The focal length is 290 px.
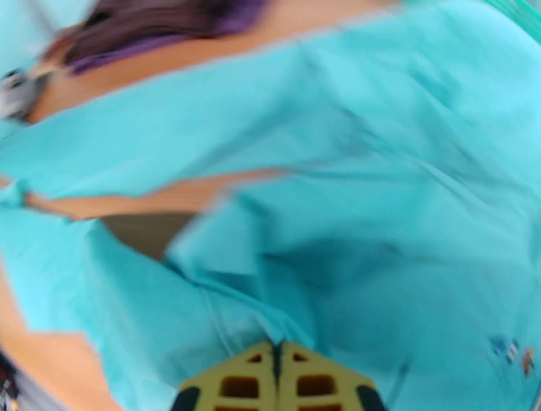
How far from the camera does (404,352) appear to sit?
16.8 cm

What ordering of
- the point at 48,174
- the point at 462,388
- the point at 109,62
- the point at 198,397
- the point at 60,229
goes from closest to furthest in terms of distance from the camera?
the point at 198,397
the point at 462,388
the point at 60,229
the point at 48,174
the point at 109,62

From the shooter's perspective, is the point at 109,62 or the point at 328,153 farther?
the point at 109,62

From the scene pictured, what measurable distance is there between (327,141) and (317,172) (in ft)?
0.09

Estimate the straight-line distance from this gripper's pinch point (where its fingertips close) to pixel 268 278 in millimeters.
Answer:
93

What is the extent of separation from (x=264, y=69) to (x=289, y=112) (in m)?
0.08

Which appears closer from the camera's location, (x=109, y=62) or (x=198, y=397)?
(x=198, y=397)

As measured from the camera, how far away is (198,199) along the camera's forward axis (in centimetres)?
22.6

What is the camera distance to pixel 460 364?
156mm

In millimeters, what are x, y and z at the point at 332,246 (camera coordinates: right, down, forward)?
(38, 23, 195)

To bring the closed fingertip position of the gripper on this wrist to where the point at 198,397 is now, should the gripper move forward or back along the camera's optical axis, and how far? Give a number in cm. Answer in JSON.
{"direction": "back", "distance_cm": 3.4}

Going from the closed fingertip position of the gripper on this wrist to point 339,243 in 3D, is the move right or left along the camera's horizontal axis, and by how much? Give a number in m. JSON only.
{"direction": "right", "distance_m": 0.041}

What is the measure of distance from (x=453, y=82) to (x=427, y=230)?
0.13m

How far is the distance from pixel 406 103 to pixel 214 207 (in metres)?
0.17

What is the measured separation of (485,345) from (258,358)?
198 millimetres

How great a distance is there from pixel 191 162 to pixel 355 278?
158 mm

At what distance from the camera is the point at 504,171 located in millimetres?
159

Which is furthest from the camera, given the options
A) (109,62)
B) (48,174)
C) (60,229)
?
(109,62)

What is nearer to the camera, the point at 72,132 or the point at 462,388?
the point at 462,388

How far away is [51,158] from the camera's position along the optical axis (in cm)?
26.8

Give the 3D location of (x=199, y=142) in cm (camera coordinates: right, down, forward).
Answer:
(-6.8, -6.0, 23.4)

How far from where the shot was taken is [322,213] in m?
0.20

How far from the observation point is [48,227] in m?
0.24

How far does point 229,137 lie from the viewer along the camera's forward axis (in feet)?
0.77

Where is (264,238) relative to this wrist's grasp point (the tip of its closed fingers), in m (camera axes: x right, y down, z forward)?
(-0.012, -0.031, 0.106)

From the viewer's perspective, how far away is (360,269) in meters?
0.19

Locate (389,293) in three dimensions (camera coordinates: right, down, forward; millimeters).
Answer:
(78, 56, 184)
